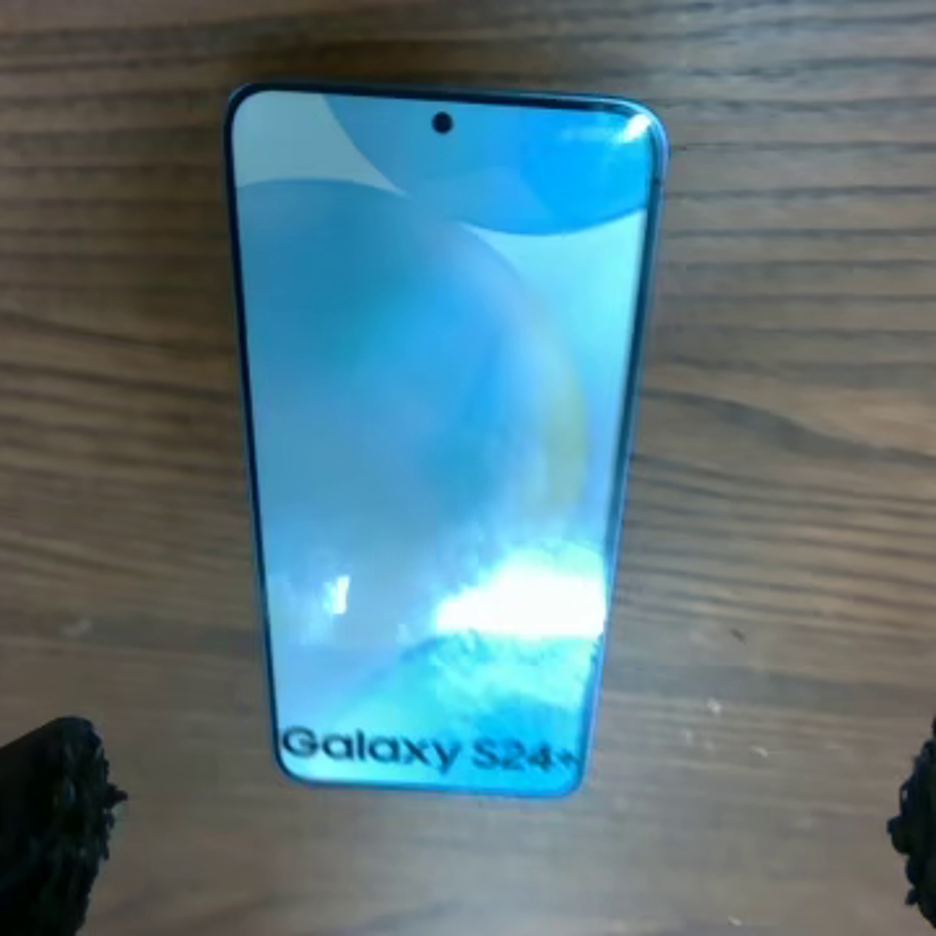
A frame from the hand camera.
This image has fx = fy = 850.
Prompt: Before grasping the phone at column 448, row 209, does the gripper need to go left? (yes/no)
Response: Yes.

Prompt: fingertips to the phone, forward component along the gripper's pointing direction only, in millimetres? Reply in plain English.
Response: Something like 81 millimetres.

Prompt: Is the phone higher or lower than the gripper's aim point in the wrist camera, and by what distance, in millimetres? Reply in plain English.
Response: Jog 48 millimetres up.

